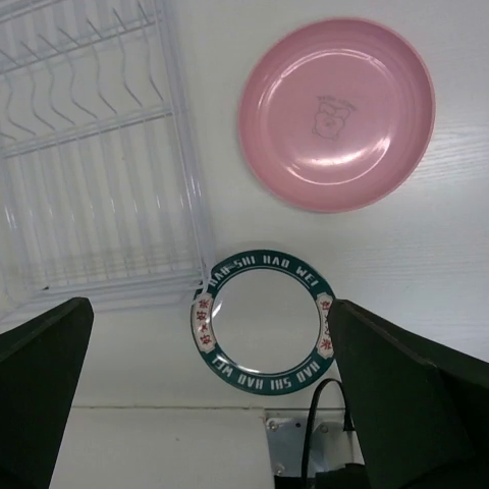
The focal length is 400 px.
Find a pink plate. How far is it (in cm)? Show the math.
Pixel: (338, 102)
Edges: (266, 186), (408, 44)
Size in the image = √((408 - 266)² + (186 - 44)²) = 201 px
Physical size ≈ 20.5 cm
Distance from the camera = focal length × physical size / size in the image = 400 × 20.5 / 201 = 40.8 cm
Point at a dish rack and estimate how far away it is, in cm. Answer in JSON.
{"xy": [61, 97], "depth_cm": 51.9}
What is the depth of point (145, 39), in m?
0.480
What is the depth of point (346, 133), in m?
0.439
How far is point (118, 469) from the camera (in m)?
0.574
